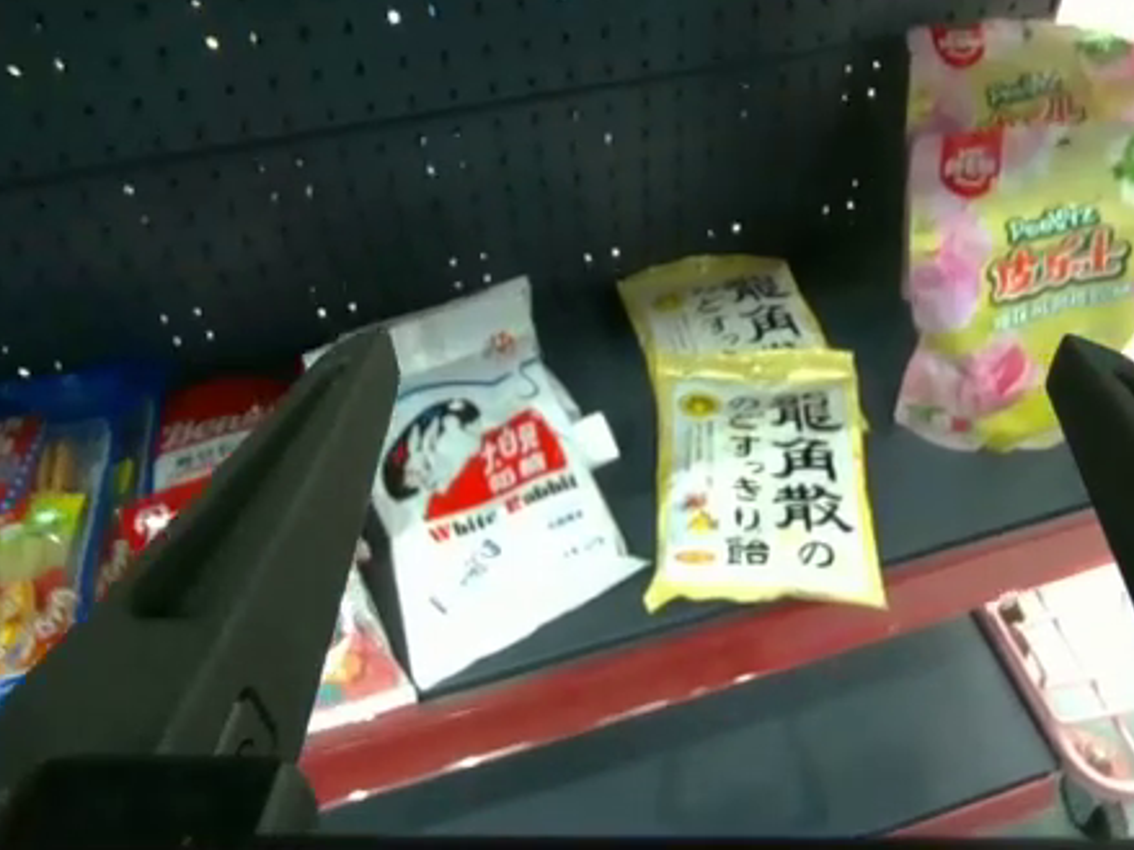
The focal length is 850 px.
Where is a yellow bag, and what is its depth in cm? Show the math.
Position in the image: (760, 484)
Opposite edges: (659, 482), (863, 477)
Span in pixels = √((863 - 659)² + (482 - 477)²) = 204 px
Real span ≈ 12.3 cm
Depth = focal length × real span / span in pixels = 850 × 12.3 / 204 = 51.2 cm
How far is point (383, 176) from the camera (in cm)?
54.1
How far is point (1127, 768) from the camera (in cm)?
80.5
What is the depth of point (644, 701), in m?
0.484
